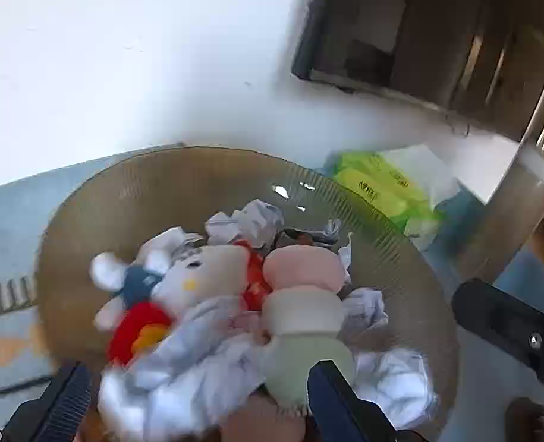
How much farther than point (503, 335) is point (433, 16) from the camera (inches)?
7.1
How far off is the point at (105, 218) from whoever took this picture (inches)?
8.9
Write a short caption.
A gripper's view of a round bin holding crumpled paper and colorful plush-like items.
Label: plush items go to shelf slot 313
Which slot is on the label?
Slot 313
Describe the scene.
A round, brownish container holds crumpled white paper and colorful plush-like items. It sits on a grey-blue surface near a white wall, with a bright green package and a dark screen-like object behind it. Dark gripper parts show at the edges of the view.
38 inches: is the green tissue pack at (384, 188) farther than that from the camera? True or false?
false
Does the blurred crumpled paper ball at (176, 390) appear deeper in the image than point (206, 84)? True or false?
false
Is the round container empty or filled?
It is filled with crumpled paper and soft-looking items.
